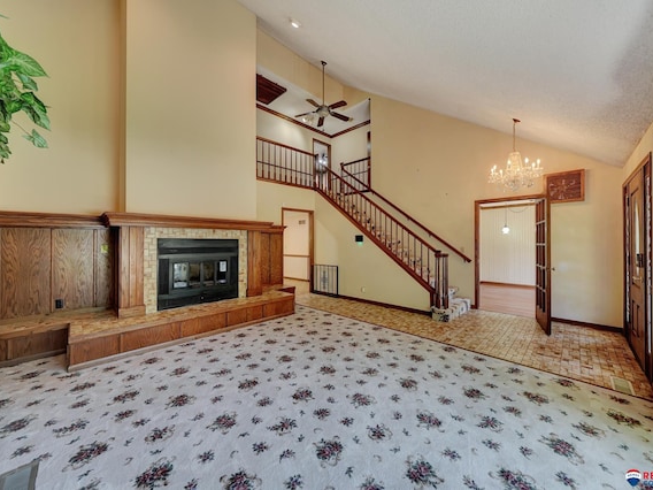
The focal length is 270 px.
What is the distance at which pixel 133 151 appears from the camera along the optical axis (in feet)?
13.0

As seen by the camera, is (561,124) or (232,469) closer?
(232,469)

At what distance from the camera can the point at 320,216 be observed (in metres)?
7.34

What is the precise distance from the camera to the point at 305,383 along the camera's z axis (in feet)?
8.88

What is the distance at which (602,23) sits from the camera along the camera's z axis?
1.58 metres

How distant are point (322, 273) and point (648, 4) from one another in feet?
21.1

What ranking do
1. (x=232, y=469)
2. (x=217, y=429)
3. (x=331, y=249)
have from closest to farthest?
(x=232, y=469), (x=217, y=429), (x=331, y=249)

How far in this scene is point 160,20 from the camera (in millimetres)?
4202

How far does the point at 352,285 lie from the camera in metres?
6.49

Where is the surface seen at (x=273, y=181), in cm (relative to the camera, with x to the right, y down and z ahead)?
(-135, -162, 677)

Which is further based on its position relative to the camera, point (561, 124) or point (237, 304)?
point (237, 304)

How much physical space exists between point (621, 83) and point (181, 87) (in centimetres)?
538

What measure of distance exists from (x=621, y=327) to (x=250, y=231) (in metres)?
6.36

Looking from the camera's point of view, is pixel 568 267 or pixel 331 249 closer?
pixel 568 267

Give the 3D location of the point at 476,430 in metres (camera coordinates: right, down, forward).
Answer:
(1.14, 1.41, 2.02)

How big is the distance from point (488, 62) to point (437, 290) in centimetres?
362

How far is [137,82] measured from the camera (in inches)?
158

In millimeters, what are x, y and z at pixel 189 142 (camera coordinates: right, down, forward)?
(-2284, -1712, 4454)

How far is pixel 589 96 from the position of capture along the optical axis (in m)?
2.32

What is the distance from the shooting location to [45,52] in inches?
150

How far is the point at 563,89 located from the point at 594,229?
319cm

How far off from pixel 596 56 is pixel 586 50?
9cm

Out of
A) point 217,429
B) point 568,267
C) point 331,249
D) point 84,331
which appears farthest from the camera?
point 331,249
